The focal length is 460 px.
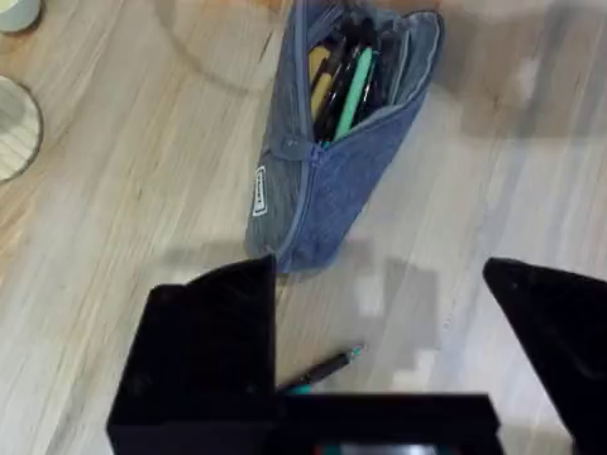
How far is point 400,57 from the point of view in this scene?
0.383 meters

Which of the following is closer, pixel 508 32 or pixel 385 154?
pixel 385 154

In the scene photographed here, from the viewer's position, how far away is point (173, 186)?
396mm

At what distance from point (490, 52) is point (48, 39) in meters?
0.399

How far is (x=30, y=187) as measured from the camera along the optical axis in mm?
389

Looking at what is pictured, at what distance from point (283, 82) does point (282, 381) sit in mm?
238

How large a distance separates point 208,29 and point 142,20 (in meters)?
0.061

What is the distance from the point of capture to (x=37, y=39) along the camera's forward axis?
406 millimetres

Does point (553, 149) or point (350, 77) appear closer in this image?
point (350, 77)

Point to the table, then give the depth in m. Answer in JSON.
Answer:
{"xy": [105, 240], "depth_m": 0.387}

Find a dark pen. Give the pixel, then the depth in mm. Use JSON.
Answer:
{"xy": [325, 368], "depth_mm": 377}

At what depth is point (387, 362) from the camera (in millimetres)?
387

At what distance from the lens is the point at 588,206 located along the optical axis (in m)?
0.414

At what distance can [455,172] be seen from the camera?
1.349 feet

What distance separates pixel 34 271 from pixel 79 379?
0.100 m

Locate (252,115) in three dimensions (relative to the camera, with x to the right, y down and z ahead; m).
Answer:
(-0.046, -0.099, 0.408)

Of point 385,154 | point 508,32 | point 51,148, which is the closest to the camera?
point 385,154

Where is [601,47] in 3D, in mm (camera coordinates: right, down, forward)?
(268, -162, 433)

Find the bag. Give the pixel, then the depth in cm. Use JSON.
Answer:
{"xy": [338, 152], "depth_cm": 32.6}

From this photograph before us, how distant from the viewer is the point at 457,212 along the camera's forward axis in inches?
16.01
